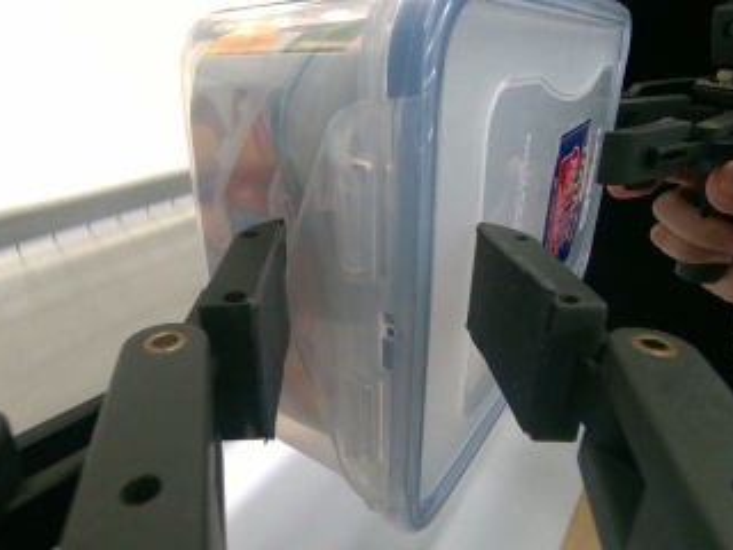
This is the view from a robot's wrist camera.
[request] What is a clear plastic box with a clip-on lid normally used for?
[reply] It is normally used for storing food or other small items and keeping them sealed.
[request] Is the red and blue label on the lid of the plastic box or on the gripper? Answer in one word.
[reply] Lid
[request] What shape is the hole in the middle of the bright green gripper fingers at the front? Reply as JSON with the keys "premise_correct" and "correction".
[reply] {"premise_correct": false, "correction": "The gripper fingers at the front are black or dark grey, not bright green."}
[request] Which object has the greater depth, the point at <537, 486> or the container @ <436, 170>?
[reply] The point at <537, 486>, I'd say.
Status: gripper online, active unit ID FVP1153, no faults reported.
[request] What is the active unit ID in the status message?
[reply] FVP1153
